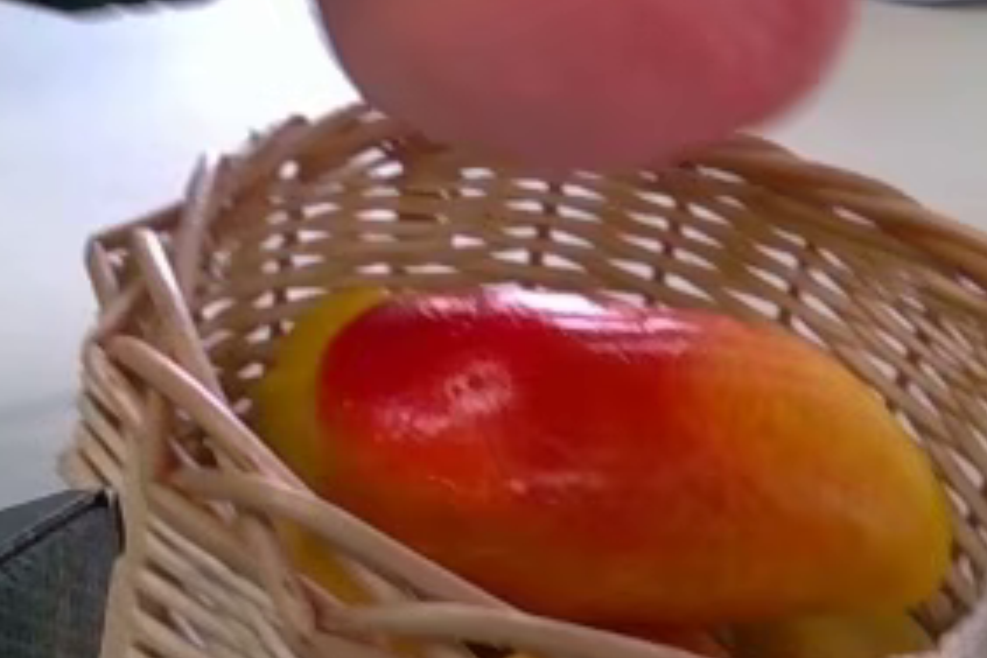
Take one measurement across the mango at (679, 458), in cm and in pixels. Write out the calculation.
Actual span ≈ 12.2 cm
Opposite edges: (320, 458), (925, 458)
Span in the image = 925 - 320 = 605 px
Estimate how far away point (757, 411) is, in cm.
26.1
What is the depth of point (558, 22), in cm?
20.5
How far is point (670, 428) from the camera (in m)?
0.255
